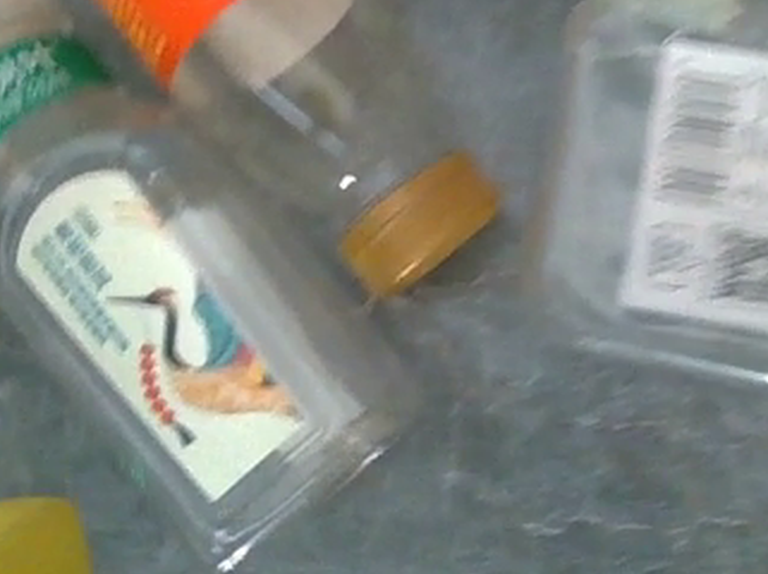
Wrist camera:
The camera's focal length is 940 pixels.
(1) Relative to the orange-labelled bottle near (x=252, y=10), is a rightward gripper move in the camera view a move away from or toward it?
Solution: Away from
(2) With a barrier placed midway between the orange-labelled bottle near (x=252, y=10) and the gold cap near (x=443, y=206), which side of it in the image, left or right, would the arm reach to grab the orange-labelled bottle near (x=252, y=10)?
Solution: Left
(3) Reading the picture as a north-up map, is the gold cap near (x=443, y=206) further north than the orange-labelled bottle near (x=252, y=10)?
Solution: No
